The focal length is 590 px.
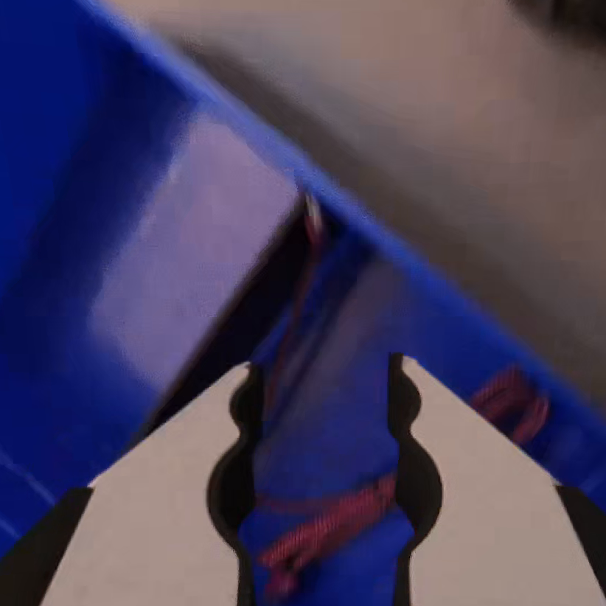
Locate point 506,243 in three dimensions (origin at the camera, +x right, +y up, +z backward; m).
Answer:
(0.083, 0.019, -0.248)

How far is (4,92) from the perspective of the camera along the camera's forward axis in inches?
10.48

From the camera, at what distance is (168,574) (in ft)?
0.239

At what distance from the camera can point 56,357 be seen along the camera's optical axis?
330 millimetres

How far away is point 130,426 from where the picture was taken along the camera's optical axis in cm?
31.8

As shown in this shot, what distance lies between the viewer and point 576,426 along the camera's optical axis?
237 millimetres

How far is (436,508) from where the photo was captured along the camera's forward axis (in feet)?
0.279

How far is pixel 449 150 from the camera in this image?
0.254 meters

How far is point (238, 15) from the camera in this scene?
0.921ft

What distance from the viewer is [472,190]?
0.252 m
